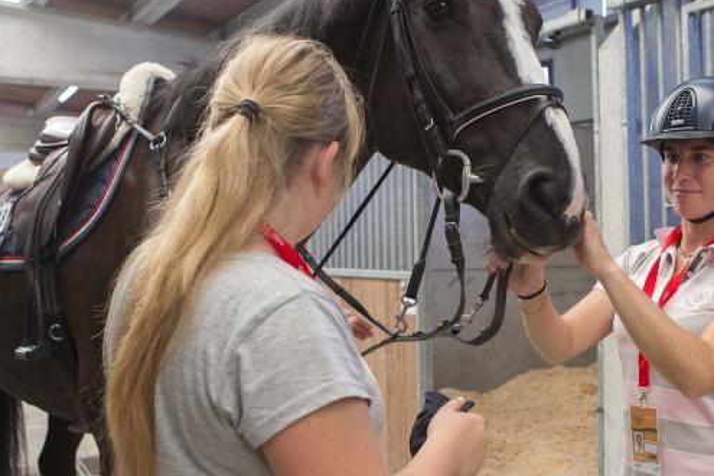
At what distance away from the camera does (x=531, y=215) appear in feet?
4.34

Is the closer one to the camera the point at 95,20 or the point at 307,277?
the point at 307,277

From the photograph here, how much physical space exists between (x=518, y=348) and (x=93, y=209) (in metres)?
4.18

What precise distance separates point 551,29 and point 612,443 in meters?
1.61

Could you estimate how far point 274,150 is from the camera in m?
0.84

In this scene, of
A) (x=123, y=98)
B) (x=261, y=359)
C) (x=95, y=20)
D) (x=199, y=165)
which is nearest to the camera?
(x=261, y=359)

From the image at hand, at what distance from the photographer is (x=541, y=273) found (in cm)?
149

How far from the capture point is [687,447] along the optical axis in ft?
4.21

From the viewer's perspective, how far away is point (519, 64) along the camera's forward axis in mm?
1423

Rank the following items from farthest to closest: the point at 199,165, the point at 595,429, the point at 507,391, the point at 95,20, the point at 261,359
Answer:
1. the point at 95,20
2. the point at 507,391
3. the point at 595,429
4. the point at 199,165
5. the point at 261,359

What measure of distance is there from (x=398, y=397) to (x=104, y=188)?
2.30 m

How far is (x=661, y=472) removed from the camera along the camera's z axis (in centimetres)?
130

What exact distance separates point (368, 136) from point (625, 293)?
80 centimetres

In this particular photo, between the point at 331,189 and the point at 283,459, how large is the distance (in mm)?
342

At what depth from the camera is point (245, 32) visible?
159 cm

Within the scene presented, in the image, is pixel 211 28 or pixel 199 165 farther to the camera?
pixel 211 28

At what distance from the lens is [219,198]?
830 mm

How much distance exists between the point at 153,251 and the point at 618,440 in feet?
7.18

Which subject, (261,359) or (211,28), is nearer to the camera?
(261,359)

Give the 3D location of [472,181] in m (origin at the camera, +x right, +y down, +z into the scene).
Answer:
(0.24, -0.12, 1.42)

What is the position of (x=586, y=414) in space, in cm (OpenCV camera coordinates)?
(154, 119, 466)

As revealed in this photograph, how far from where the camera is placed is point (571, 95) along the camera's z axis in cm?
633

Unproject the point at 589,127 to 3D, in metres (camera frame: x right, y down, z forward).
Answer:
(1.91, -0.91, 5.63)
